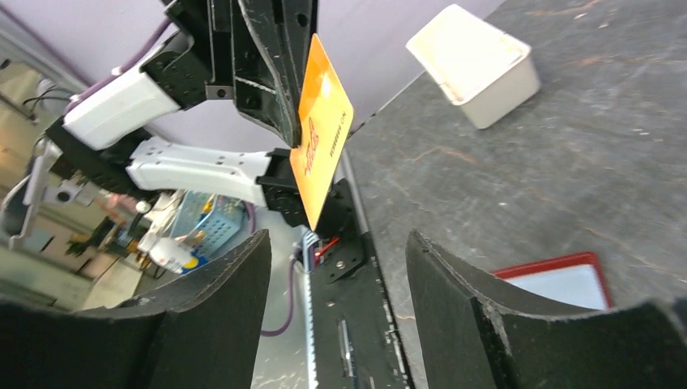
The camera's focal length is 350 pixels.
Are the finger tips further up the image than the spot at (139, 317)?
Yes.
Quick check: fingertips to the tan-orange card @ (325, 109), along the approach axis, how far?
Looking down the gripper's axis, the fingertips are behind the tan-orange card @ (325, 109) by 4.5cm.
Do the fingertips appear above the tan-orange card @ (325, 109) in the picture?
No.
